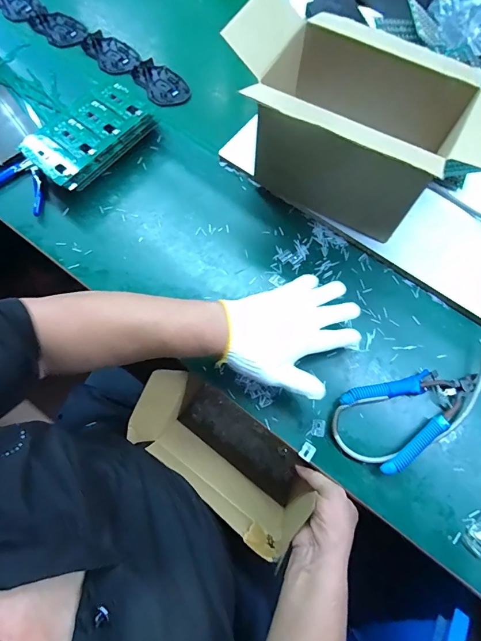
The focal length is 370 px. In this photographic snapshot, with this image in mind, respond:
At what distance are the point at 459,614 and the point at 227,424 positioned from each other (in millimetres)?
401

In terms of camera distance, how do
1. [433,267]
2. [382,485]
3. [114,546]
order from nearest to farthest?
[114,546] → [382,485] → [433,267]

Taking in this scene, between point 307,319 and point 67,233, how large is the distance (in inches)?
15.03

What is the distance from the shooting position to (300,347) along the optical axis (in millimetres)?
458

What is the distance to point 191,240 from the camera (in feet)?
1.853

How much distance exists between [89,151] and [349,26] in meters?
0.390

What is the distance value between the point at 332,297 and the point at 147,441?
323 mm

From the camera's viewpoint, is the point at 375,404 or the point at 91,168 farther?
the point at 91,168

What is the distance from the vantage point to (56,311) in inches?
15.16

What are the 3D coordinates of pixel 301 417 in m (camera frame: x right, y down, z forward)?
(0.079, 0.127, 0.482)

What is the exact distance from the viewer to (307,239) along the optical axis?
563 mm

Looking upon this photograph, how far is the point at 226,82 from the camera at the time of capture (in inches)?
41.82

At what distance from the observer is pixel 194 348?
1.359ft

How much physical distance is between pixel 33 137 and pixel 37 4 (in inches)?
15.66

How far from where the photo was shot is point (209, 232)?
0.568 m

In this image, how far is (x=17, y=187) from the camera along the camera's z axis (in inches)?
23.32

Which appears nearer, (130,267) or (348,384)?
(348,384)

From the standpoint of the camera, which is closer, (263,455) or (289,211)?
(289,211)

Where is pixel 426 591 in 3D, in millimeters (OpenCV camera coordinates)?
(289, 421, 574)

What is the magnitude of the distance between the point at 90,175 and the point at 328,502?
0.562 m

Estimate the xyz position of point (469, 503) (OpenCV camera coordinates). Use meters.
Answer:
(0.279, 0.223, 0.450)

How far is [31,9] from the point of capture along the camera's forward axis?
72.4 centimetres

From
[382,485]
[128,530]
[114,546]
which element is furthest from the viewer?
[382,485]
